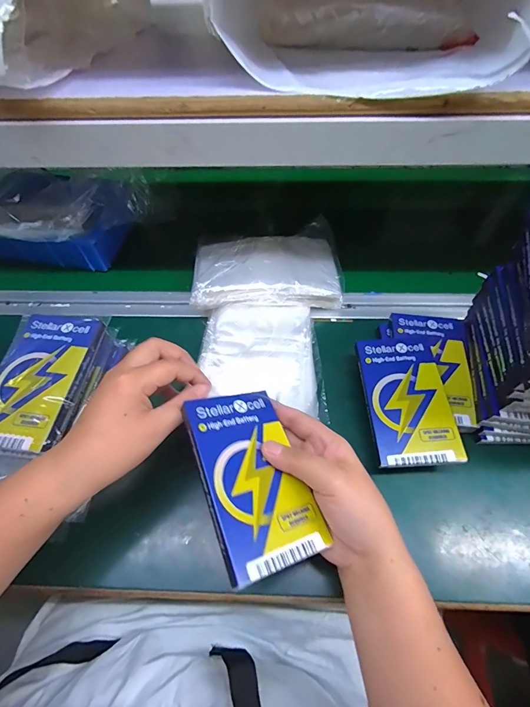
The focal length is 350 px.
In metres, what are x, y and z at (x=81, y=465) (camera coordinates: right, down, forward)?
(-0.129, 0.079, 0.246)

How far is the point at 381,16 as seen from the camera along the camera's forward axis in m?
0.309

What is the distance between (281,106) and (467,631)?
1041mm

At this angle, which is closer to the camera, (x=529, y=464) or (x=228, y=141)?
(x=228, y=141)

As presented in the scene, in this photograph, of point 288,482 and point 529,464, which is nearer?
point 288,482

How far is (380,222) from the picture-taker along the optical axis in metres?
0.701

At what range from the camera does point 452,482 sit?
338mm

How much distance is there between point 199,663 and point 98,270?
0.476 meters

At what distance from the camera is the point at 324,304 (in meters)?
0.450

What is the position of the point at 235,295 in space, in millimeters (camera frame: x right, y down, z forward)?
(-36, -70, 422)

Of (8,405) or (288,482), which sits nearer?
(288,482)

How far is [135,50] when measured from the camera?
16.30 inches

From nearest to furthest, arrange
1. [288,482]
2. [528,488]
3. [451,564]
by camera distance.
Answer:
[288,482], [451,564], [528,488]

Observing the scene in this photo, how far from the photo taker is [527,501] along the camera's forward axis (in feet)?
1.078

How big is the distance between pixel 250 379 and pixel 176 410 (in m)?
0.109

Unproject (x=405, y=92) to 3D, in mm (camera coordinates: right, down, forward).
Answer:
(111, -206, 276)

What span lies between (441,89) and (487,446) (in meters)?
0.323

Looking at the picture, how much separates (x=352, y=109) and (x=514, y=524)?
0.388 m

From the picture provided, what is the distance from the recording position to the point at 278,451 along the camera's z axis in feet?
0.894

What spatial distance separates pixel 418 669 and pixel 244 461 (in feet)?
0.566

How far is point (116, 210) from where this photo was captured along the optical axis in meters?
0.447

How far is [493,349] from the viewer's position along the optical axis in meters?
0.344

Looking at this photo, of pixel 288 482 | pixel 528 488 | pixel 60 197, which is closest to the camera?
pixel 288 482
